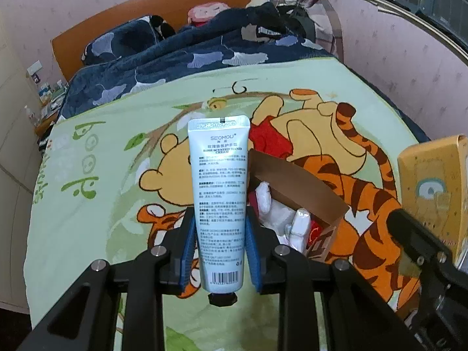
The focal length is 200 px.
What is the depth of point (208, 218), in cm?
10.4
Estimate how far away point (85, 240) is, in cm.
47.1
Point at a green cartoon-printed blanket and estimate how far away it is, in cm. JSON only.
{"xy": [101, 203], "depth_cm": 54.5}
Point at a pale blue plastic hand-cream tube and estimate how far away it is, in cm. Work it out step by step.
Pixel: (219, 200)
Edges: (194, 207), (246, 203)
Size in pixels = sqrt((246 - 194)^2 + (207 - 203)^2) = 52 px
Physical size: about 2.8 cm
Distance = focal length * physical size / size in pixels = 200 * 2.8 / 52 = 10.8 cm
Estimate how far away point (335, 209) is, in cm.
34.0
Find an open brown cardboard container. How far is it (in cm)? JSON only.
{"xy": [303, 200], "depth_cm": 39.8}
